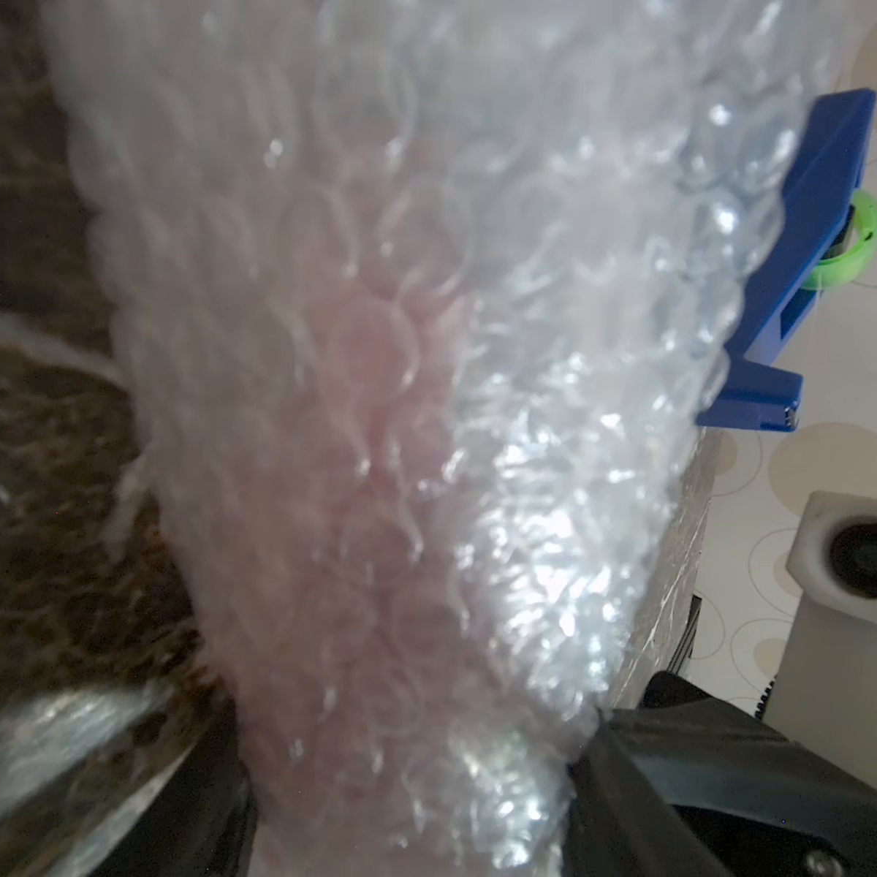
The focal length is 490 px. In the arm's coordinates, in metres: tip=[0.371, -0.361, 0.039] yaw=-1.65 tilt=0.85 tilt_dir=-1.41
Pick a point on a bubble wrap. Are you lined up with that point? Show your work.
Bubble wrap: pixel (435, 226)
Going straight down, the gripper lands at: (309, 644)
Gap right in the picture ≈ -0.015 m (measured in the arm's xy plane; from this camera angle, the point appears right of the landing spot)
Gap up in the picture ≈ 0.081 m
Picture right, in the arm's axes = (cos(yaw), sin(yaw)) = (cos(-1.65), sin(-1.65)) = (-0.079, -0.997)
Picture up, in the arm's axes = (-sin(yaw), cos(yaw)) = (0.997, -0.079)
Move = gap right · picture right + gap up · picture up = -0.015 · (-0.079, -0.997) + 0.081 · (0.997, -0.079) = (0.082, 0.009) m
Goal = tip + move = (0.371, -0.361) + (0.082, 0.009) = (0.453, -0.352) m
Distance to move = √(0.082² + 0.009²) = 0.082 m
Lined up (within 0.02 m)? 0.082 ≥ 0.02, so no
